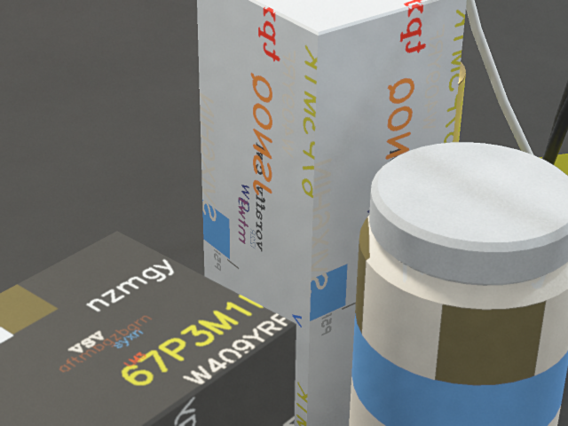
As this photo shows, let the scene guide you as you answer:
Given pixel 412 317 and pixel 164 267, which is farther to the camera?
pixel 412 317

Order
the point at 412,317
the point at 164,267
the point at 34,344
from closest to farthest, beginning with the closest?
the point at 34,344 < the point at 164,267 < the point at 412,317

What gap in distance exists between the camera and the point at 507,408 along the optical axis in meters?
0.366

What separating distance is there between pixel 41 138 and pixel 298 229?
336 mm

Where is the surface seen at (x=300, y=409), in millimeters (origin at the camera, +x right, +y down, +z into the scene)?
(6, 77, 460)

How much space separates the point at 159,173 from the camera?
680mm

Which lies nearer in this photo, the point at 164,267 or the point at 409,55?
the point at 164,267

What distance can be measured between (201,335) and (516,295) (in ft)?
0.362

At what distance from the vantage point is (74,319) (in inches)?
11.20

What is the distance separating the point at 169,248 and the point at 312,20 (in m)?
0.252

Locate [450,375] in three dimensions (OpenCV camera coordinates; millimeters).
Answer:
(51, 49, 358)

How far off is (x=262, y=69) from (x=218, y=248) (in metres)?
0.094

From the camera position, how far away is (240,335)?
28.0 cm

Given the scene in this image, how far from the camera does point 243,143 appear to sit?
43.3 cm

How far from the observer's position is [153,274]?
0.301 meters

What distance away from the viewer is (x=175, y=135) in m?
0.721

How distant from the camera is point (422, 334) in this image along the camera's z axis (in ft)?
1.164

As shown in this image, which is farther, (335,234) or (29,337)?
(335,234)

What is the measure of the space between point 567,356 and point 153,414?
170mm

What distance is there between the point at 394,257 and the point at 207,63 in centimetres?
12.1

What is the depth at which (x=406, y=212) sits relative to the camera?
1.154ft

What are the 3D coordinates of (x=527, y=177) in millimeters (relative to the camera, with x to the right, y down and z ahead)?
(77, -11, 371)

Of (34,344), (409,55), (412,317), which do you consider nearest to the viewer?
(34,344)
